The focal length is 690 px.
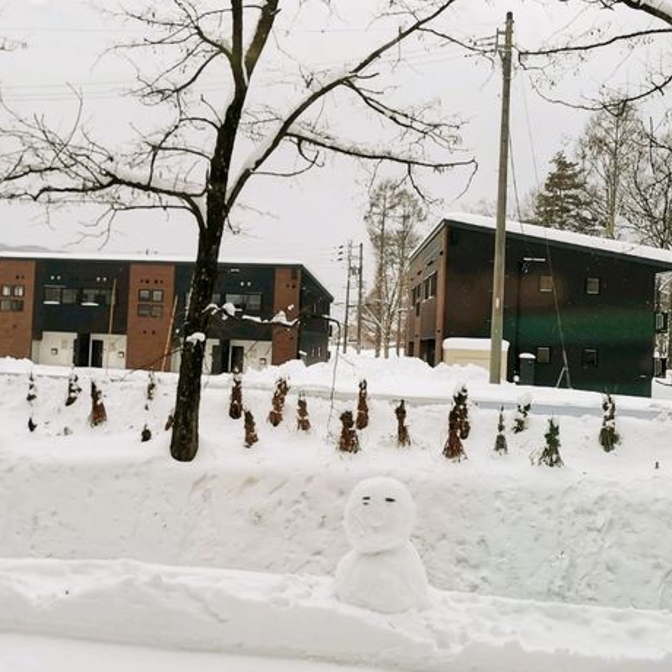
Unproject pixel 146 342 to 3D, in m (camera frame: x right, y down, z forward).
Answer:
(-8.63, 0.29, 31.41)

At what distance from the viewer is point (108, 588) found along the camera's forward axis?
4.64 metres

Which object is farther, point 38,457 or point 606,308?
point 606,308

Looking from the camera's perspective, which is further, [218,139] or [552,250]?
[552,250]

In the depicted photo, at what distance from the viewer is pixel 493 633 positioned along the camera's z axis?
429 centimetres

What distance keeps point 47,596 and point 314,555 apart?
3.42 m

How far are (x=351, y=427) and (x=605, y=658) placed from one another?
4755 mm

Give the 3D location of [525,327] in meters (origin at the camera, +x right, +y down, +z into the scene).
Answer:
(6.05, -0.26, 21.87)

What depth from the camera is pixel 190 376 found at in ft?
27.8

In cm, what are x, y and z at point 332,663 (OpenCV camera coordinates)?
(-2, 203, 427)

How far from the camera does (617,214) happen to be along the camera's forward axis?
102 ft

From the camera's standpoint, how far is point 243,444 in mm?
8732

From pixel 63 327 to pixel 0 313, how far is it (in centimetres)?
318

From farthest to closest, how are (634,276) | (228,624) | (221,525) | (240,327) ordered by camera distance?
(240,327) > (634,276) > (221,525) > (228,624)

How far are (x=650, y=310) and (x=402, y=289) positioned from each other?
61.0 ft

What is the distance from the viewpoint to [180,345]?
28.4ft

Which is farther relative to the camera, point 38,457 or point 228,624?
point 38,457

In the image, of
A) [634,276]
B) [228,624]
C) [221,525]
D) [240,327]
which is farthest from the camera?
[240,327]

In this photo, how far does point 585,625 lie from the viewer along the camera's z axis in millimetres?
4441

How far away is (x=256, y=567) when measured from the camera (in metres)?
7.54

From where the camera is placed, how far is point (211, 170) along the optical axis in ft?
27.7

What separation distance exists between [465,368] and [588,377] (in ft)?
18.7

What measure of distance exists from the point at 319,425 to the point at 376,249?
33548 mm
